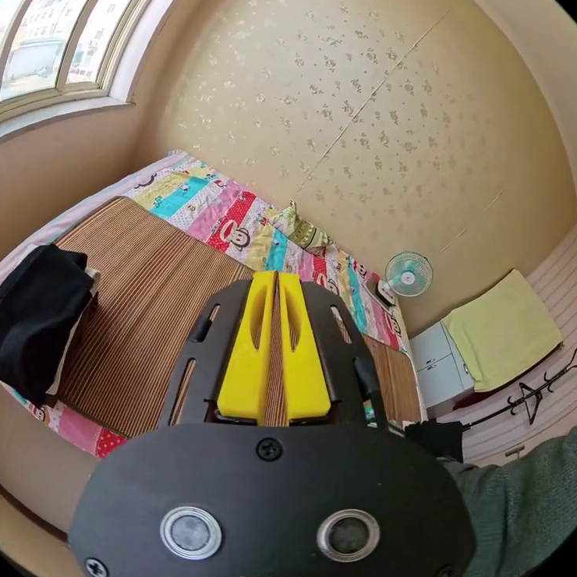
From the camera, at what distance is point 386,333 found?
1967 mm

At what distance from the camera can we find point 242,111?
64.27 inches

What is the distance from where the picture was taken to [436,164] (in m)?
1.71

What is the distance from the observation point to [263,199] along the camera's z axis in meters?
2.20

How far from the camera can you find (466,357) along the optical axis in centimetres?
234.1

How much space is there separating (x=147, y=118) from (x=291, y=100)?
5.337ft

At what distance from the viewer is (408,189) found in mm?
1933

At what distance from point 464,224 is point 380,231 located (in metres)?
1.08

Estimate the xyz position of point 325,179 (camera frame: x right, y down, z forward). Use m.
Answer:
(0.373, -1.072, 1.998)

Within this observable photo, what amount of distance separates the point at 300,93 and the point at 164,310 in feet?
6.72

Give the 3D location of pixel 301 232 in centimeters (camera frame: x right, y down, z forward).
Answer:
(12.3, -52.5, 203.0)

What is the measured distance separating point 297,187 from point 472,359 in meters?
3.12

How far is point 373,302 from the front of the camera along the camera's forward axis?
2186mm

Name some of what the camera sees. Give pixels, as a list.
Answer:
- bed (136,302)

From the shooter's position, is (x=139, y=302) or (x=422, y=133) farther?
(x=422, y=133)

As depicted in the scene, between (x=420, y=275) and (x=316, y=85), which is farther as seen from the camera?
(x=420, y=275)

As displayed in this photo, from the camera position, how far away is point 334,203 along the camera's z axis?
84.14 inches
